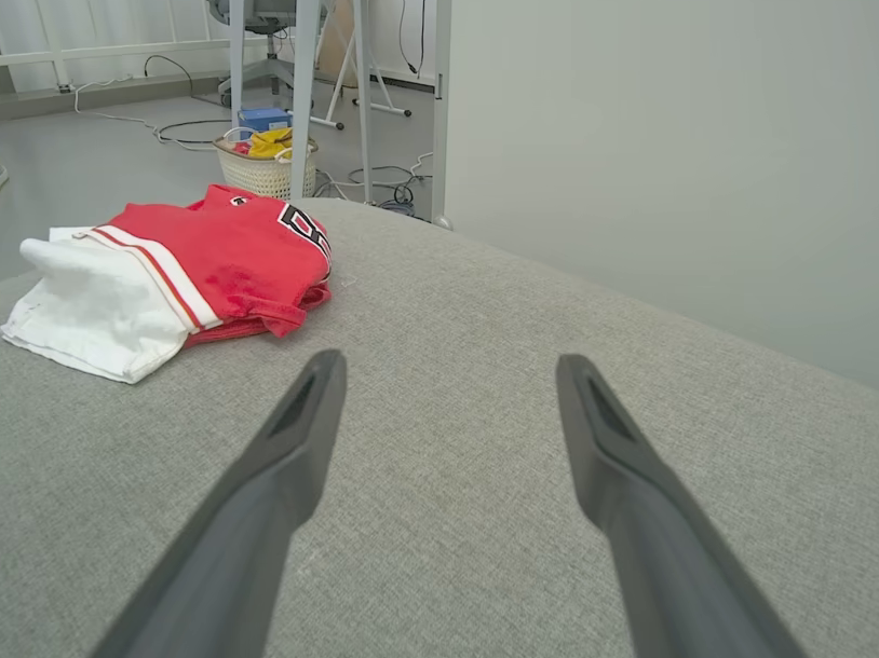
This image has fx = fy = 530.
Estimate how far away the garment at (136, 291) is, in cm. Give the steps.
Real size ≈ 22.4 cm
Edge pixels: (3, 333), (325, 233)
Apparent size = √((325 − 3)² + (333 − 233)²) = 337 px
Depth = focal length × real size ÷ apparent size = 530 × 22.4 ÷ 337 = 35.2 cm
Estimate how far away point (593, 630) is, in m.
0.19
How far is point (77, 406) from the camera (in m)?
0.29
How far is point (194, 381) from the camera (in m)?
0.31
